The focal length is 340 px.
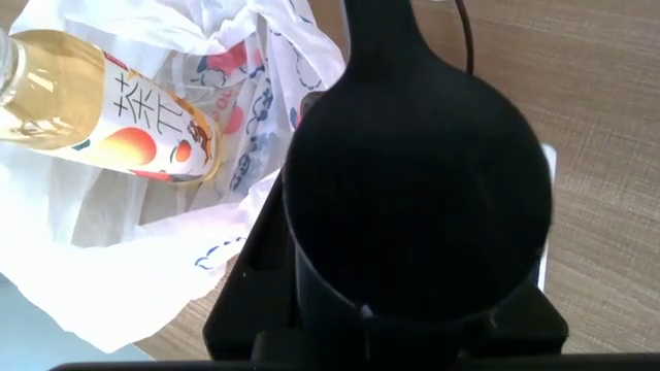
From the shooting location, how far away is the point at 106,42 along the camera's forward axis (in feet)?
1.02

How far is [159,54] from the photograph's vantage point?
319mm

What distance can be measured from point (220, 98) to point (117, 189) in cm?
13.3

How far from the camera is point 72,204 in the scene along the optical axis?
1.040 ft

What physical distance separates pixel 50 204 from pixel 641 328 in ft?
1.56

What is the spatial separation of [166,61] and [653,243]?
416 mm

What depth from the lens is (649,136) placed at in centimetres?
23.0

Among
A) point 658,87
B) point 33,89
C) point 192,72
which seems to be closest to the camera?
point 33,89

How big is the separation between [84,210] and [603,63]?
0.46 metres

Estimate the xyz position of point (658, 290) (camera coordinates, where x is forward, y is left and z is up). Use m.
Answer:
(0.214, -0.212, -0.069)

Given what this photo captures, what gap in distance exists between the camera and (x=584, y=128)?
0.24 metres

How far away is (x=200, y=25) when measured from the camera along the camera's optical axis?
29.1 cm

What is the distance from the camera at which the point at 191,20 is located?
0.952 feet

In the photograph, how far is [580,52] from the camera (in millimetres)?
250

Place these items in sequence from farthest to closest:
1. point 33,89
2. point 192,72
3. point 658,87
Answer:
1. point 192,72
2. point 658,87
3. point 33,89

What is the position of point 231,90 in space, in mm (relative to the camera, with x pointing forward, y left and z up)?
(310, 90, 86)

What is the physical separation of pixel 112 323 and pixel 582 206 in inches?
14.17

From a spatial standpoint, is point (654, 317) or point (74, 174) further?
point (74, 174)

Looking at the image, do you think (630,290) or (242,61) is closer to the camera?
(630,290)

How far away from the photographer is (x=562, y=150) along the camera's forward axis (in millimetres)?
243

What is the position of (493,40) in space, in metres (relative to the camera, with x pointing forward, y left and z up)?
(0.268, -0.132, 0.115)

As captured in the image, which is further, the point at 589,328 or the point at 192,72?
the point at 192,72

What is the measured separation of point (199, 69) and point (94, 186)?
0.15 meters
